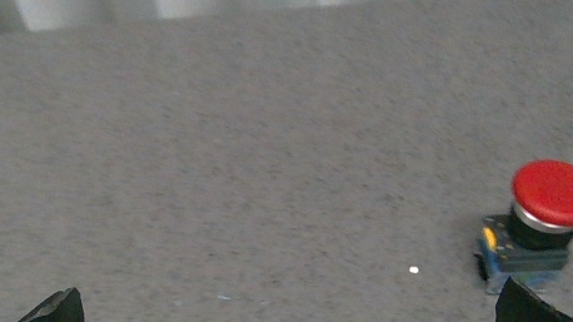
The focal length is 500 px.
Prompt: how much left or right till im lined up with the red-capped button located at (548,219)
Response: Right by 13.5 cm

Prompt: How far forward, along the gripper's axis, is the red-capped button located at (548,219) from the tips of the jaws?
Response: 11.4 cm

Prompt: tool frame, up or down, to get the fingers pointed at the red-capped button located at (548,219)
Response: Down

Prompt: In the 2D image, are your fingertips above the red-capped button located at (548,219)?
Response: No

